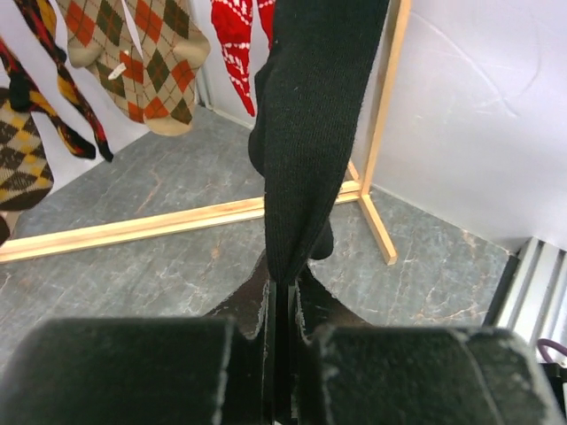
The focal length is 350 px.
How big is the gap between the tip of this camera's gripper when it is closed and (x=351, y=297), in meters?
0.364

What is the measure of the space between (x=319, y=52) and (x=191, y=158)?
24.37 inches

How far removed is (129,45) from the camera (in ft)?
1.516

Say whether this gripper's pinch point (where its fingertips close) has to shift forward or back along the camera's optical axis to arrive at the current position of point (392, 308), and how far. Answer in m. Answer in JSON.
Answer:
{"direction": "forward", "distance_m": 0.326}

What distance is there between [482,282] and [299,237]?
49.3 cm

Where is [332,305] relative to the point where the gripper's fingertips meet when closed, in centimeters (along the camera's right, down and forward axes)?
(1.3, 0.4, -6.3)

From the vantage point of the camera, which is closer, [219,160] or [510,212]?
[510,212]

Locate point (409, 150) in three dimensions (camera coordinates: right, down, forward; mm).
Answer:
(201, -105, 575)

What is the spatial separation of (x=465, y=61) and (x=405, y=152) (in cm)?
17.0

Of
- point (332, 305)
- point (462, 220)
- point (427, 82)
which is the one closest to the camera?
point (332, 305)

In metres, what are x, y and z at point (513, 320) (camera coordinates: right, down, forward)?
(0.302, 0.142, 0.460)

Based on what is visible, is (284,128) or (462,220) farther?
(462,220)

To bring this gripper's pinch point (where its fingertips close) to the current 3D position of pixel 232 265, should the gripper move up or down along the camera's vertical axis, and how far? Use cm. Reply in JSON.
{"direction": "down", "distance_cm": 5.9}

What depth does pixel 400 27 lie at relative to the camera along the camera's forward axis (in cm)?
36.7

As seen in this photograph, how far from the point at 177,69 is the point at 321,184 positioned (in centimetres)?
46.3

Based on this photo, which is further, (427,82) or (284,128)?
(427,82)

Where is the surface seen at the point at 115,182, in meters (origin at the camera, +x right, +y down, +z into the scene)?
(-0.323, -0.058, 0.644)

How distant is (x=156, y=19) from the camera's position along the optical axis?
43.8cm

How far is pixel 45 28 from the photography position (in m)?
0.432

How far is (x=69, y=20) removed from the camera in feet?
1.448

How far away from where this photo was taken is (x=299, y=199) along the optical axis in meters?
0.101

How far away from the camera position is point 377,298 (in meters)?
0.486

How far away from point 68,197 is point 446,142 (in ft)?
2.137

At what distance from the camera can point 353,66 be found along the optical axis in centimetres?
9.9

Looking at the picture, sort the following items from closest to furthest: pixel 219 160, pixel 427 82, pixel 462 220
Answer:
1. pixel 427 82
2. pixel 462 220
3. pixel 219 160

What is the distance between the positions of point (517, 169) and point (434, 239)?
0.153 m

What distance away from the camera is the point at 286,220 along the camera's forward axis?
0.101 meters
